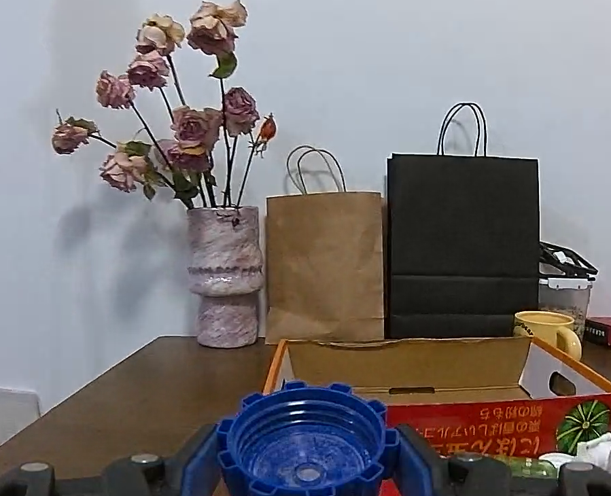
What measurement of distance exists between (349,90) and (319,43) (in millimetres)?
110

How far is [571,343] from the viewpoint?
0.616 meters

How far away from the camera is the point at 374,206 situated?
0.855 metres

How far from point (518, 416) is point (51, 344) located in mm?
966

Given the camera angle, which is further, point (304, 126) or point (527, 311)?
point (304, 126)

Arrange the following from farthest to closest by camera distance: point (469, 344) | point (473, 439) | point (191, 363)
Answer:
1. point (191, 363)
2. point (469, 344)
3. point (473, 439)

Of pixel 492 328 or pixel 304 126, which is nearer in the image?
pixel 492 328

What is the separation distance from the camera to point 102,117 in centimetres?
95.0

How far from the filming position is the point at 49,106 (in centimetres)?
96.7

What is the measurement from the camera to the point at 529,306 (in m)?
0.776

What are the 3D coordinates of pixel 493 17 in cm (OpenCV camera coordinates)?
(35.4, -45.4, 86.2)

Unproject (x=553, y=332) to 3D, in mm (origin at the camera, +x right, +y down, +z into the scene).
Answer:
(351, 112, 651)

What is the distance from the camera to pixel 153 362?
0.756 m

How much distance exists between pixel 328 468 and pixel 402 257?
68.8 centimetres

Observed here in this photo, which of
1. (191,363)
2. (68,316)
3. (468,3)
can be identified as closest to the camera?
(191,363)

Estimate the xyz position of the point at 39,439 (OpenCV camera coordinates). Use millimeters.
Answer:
(-286, 196, 459)

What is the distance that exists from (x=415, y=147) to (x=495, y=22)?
1.004 feet

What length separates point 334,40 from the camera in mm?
898

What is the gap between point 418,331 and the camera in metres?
0.803

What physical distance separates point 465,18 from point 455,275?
496mm

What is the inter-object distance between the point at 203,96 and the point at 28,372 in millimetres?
720

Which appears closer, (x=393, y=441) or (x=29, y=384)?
(x=393, y=441)

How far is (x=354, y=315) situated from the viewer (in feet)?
2.748
